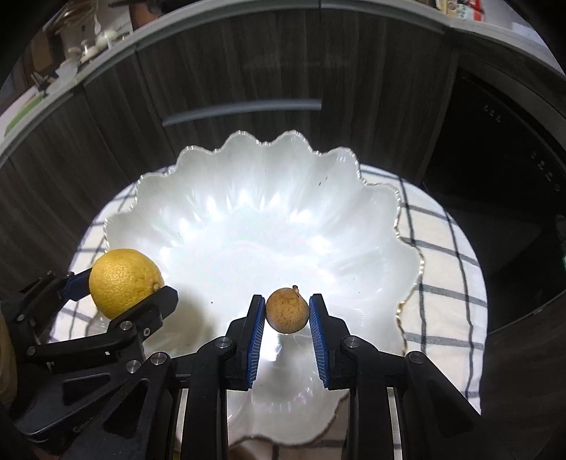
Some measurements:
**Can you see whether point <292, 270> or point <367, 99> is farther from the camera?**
point <367, 99>

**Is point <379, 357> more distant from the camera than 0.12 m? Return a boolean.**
false

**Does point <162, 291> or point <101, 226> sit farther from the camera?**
point <101, 226>

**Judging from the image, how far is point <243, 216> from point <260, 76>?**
0.540 m

